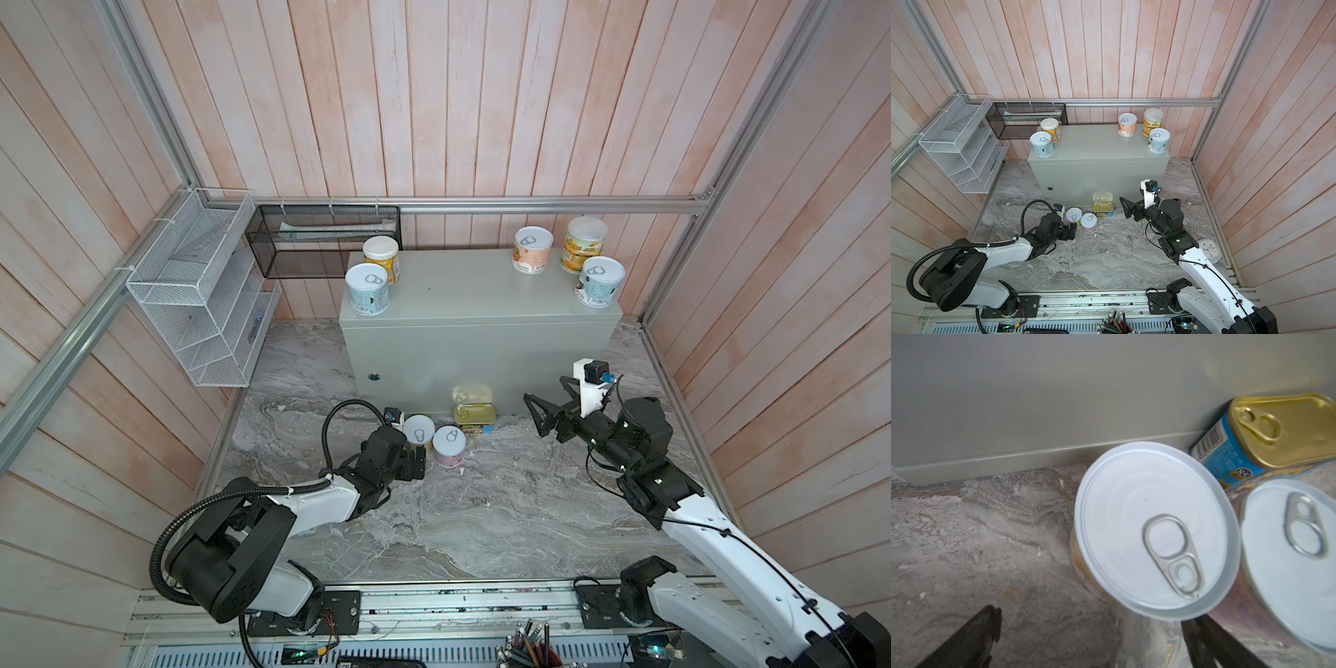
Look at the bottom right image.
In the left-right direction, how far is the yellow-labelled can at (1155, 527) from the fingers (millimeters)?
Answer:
31 to the right
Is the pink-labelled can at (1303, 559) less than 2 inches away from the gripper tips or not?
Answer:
Nope.
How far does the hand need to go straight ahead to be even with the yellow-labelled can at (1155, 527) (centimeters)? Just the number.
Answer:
0.9
